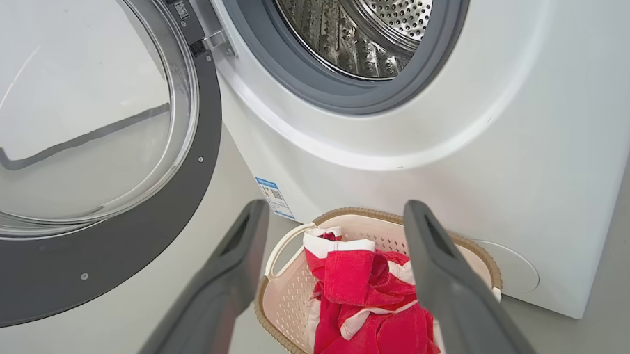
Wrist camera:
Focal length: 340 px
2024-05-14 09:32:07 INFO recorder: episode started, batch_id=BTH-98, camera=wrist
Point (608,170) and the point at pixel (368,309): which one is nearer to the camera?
point (608,170)
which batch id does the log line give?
BTH-98
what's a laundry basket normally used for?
Holding and carrying clothes before or after washing.
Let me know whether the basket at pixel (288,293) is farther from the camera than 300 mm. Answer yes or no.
yes
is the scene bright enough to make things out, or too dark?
It's bright enough to make things out clearly.
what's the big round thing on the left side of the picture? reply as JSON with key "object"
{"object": "open washing machine door"}
